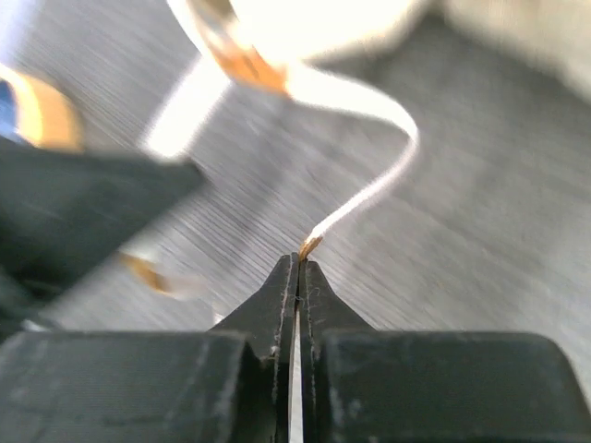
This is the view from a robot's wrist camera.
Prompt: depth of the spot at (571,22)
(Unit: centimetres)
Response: 18.1 centimetres, roughly.

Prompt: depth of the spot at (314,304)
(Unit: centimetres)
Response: 9.7 centimetres, roughly.

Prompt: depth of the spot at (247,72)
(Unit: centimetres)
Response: 15.4 centimetres, roughly.

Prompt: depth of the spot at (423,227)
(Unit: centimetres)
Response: 20.7 centimetres, roughly.

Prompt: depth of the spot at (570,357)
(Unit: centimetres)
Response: 17.6 centimetres, roughly.

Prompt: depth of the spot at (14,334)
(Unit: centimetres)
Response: 13.9 centimetres, roughly.

